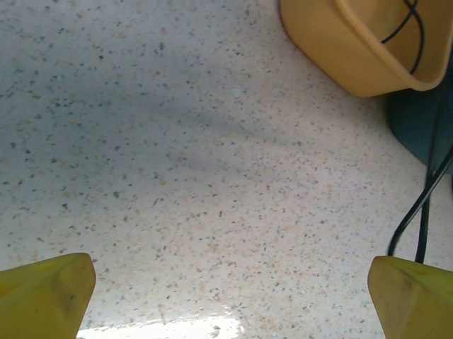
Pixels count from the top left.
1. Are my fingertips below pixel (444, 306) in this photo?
no
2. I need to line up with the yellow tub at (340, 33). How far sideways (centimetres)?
8.1 cm to the right
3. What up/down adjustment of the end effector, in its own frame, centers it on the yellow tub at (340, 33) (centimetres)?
7.1 cm up
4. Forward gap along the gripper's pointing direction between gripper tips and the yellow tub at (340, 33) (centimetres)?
16.2 cm
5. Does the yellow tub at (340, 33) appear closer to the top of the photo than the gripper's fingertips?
yes
